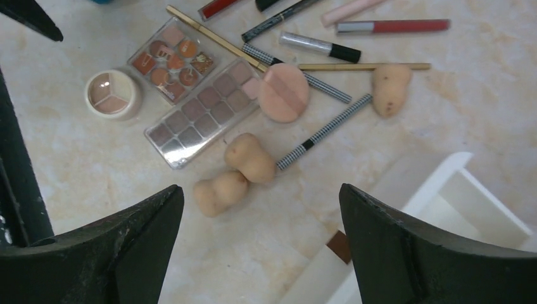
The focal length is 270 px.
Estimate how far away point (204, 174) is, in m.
0.29
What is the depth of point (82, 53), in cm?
28.1
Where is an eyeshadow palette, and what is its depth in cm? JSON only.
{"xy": [218, 104], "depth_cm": 29.0}
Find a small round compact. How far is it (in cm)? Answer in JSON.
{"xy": [113, 92], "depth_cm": 27.5}
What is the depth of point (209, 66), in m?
0.29
